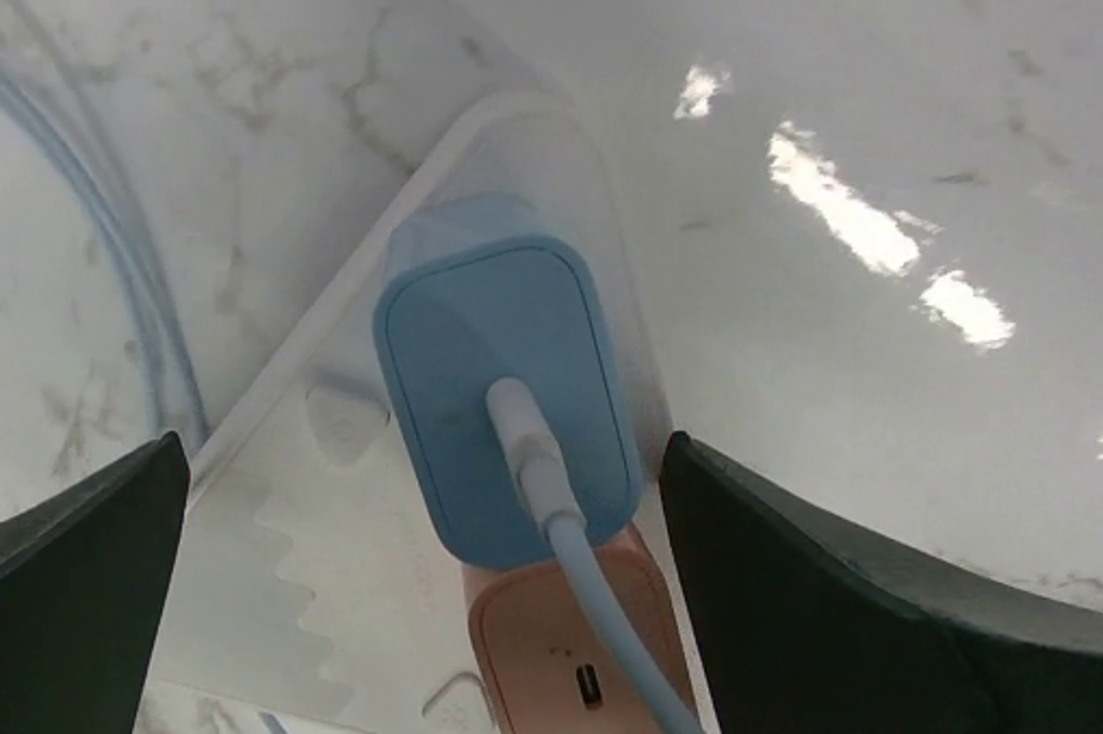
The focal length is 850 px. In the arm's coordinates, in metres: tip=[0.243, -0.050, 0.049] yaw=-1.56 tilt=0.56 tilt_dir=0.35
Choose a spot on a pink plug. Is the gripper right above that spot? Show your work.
Pink plug: at (579, 689)
Spot straight below the gripper: (460, 376)
Gap right in the image ≈ 0.031 m
Gap up in the image ≈ -0.030 m
Image right, in the arm's axes = (cos(yaw), sin(yaw)) = (cos(-1.56), sin(-1.56)) = (0.011, -1.000)
Image up, in the arm's axes = (-sin(yaw), cos(yaw)) = (1.000, 0.011)
Move = gap right × image right + gap up × image up = 0.031 × (0.011, -1.000) + (-0.030) × (1.000, 0.011) = (-0.030, -0.031) m
Goal = tip + move = (0.243, -0.050) + (-0.030, -0.031) = (0.213, -0.081) m
Distance to move = √((-0.030)² + (-0.031)²) = 0.043 m
Lined up (within 0.02 m)? 0.043 ≥ 0.02, so no
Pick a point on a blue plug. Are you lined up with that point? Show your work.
Blue plug: at (501, 373)
Spot straight below the gripper: (460, 376)
Gap right in the image ≈ 0.015 m
Gap up in the image ≈ 0.022 m
Image right, in the arm's axes = (cos(yaw), sin(yaw)) = (cos(-1.56), sin(-1.56)) = (0.011, -1.000)
Image up, in the arm's axes = (-sin(yaw), cos(yaw)) = (1.000, 0.011)
Move = gap right × image right + gap up × image up = 0.015 × (0.011, -1.000) + 0.022 × (1.000, 0.011) = (0.022, -0.015) m
Goal = tip + move = (0.243, -0.050) + (0.022, -0.015) = (0.265, -0.065) m
Distance to move = √(0.022² + (-0.015)²) = 0.027 m
Lined up (within 0.02 m)? 0.027 ≥ 0.02, so no
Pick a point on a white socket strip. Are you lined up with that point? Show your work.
White socket strip: at (371, 559)
Spot straight below the gripper: (460, 376)
Gap right in the image ≈ -0.022 m
Gap up in the image ≈ -0.050 m
Image right, in the arm's axes = (cos(yaw), sin(yaw)) = (cos(-1.56), sin(-1.56)) = (0.011, -1.000)
Image up, in the arm's axes = (-sin(yaw), cos(yaw)) = (1.000, 0.011)
Move = gap right × image right + gap up × image up = -0.022 × (0.011, -1.000) + (-0.050) × (1.000, 0.011) = (-0.050, 0.021) m
Goal = tip + move = (0.243, -0.050) + (-0.050, 0.021) = (0.193, -0.029) m
Distance to move = √((-0.050)² + 0.021²) = 0.054 m
Lined up (within 0.02 m)? 0.054 ≥ 0.02, so no
